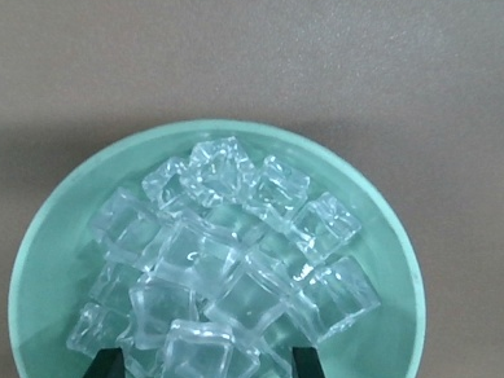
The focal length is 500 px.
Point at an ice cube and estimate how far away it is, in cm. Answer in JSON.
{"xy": [218, 175], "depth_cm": 17.2}
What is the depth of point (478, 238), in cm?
21.0
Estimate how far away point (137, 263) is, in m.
0.184
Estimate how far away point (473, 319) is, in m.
0.217
